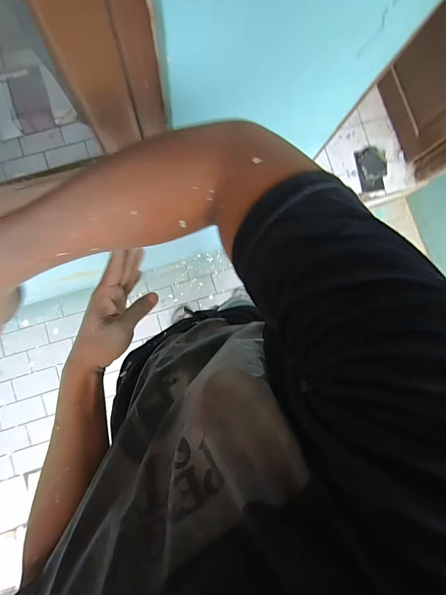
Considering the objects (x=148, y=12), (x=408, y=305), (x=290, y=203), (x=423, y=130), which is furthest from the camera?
(x=423, y=130)

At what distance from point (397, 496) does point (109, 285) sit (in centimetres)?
34.2

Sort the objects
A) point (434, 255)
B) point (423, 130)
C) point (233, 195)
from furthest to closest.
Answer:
point (434, 255) → point (423, 130) → point (233, 195)

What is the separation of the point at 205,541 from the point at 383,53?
0.588m

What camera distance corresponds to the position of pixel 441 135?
4.155ft

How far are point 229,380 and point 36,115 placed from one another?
70.70 inches

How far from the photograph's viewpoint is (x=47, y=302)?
137.0cm

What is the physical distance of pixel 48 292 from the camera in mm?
1306

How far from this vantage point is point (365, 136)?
4.708 feet

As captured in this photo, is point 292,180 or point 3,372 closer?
point 292,180

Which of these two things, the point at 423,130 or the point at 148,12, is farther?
the point at 423,130

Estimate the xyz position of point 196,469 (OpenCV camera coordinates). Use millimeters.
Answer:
(-17, 108, 200)

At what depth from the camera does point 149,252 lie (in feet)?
4.797

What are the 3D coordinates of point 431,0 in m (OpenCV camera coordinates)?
(0.238, -0.341, 0.357)

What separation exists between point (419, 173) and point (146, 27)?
1.510 metres

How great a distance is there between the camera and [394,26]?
0.382 metres

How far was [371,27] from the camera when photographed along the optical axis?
0.378 metres

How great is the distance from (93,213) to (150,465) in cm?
20.3

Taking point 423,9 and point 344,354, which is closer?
point 344,354

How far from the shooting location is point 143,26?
302 millimetres

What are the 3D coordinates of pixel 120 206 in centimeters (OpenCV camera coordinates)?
(-8.0, -7.1, 23.7)

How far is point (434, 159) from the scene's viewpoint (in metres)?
1.347

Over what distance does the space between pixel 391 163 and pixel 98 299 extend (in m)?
1.547
